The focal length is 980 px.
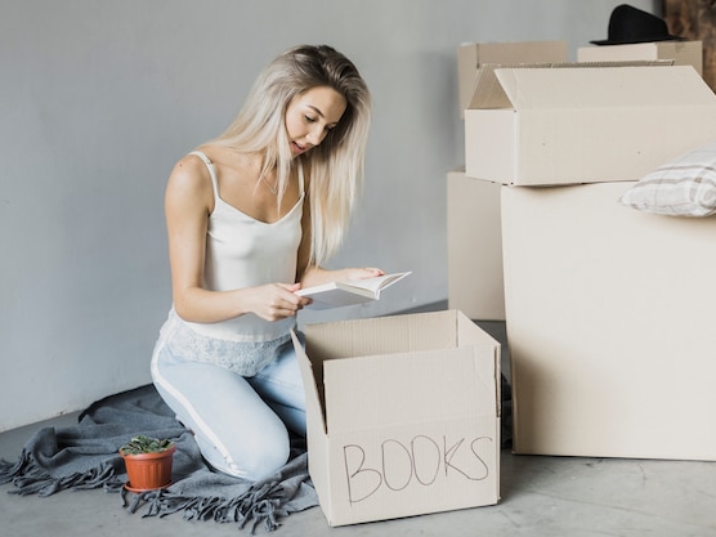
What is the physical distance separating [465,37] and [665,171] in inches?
90.8

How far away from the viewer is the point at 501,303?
331 cm

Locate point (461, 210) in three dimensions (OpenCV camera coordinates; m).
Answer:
(0.35, -0.20, 3.32)

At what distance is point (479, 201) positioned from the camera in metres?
3.28

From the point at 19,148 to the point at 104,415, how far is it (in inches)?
29.6

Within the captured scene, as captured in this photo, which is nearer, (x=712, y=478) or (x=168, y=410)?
(x=712, y=478)

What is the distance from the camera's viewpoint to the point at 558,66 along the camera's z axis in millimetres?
2175

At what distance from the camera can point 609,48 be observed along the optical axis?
3787mm

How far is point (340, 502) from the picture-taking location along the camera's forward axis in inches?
74.3

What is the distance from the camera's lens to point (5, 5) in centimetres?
255

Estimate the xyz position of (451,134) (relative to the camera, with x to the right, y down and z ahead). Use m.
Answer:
(0.39, -0.56, 4.09)

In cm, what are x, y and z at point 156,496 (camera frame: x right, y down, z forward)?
(-42, 48, 206)

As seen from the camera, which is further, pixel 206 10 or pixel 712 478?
pixel 206 10

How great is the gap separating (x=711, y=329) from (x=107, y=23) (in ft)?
5.99

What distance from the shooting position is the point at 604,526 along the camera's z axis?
73.7 inches

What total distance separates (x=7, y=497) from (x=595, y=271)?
54.0 inches

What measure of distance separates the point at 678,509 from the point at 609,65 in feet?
3.19

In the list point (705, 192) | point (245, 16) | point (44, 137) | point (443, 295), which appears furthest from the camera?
point (443, 295)

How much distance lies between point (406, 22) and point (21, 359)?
1991 mm

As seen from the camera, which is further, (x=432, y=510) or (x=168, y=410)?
(x=168, y=410)

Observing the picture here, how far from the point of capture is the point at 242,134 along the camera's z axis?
2227mm

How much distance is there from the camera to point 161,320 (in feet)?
9.95

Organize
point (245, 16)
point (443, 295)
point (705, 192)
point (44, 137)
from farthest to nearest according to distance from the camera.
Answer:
1. point (443, 295)
2. point (245, 16)
3. point (44, 137)
4. point (705, 192)
